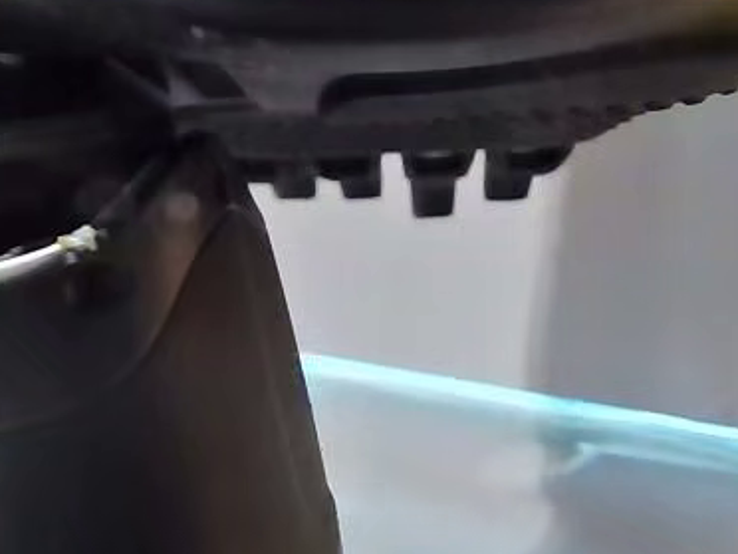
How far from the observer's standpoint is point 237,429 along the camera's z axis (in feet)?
0.25

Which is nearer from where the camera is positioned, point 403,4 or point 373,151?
point 403,4

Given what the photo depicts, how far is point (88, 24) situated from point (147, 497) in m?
0.05

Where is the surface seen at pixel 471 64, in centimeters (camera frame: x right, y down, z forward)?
(1.2, -2.4, 6.8)

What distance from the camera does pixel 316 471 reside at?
93 mm

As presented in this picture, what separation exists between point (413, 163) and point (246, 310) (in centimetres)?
3.5

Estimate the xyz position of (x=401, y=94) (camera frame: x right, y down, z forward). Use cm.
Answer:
(0.4, -2.3, 7.3)

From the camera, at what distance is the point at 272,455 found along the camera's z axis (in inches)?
3.28

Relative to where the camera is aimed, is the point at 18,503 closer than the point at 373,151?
Yes

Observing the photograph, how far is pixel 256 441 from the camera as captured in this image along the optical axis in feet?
0.26

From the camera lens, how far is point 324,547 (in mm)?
95

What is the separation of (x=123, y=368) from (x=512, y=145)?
62 mm

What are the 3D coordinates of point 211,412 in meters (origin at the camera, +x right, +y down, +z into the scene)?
(-0.019, 0.016, 0.071)

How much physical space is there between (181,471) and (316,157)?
4.6 centimetres

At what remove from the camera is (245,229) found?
79mm

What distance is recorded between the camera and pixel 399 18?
60 millimetres

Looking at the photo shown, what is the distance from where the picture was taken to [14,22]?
58 millimetres

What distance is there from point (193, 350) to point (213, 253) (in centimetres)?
1.2

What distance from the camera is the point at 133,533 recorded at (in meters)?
0.07

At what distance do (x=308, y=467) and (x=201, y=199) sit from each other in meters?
0.04
